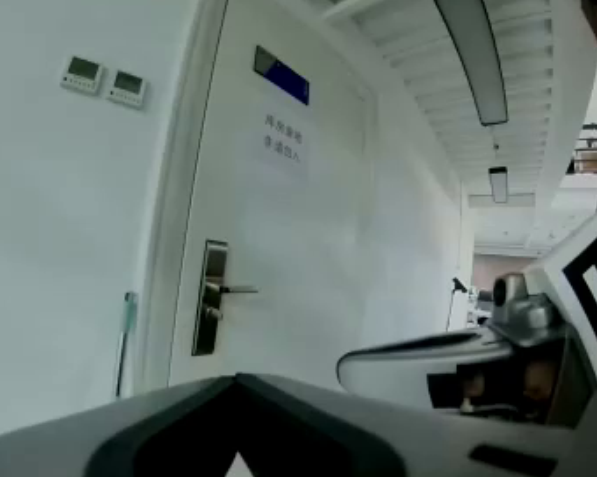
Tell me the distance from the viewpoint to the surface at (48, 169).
It's about 38.7 cm away.

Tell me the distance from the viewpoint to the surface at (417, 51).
It's about 168.3 cm away.

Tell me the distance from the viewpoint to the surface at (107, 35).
It's about 44.8 cm away.

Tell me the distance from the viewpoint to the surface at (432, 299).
It's about 278.1 cm away.

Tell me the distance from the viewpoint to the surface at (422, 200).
It's about 226.5 cm away.

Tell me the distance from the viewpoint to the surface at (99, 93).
It's about 45.4 cm away.

